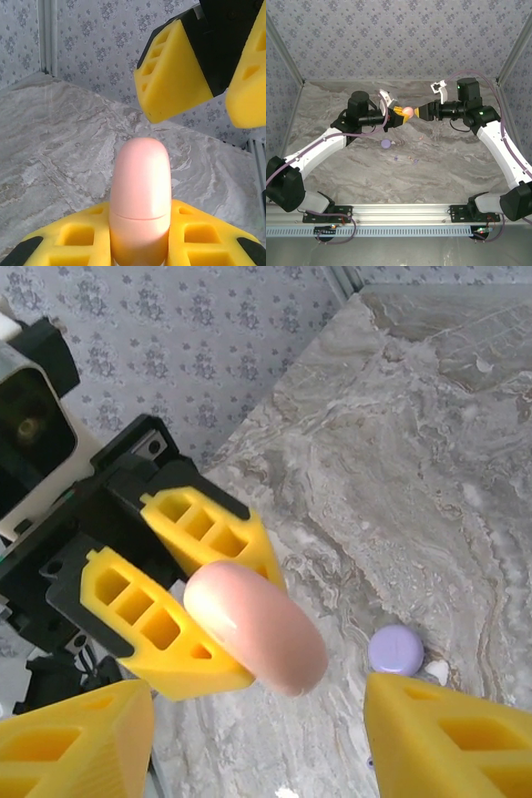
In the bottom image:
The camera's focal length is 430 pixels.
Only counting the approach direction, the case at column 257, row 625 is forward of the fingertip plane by 2 centimetres.
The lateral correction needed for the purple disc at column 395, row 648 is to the right.
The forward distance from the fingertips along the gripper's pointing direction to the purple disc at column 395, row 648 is 23 centimetres.
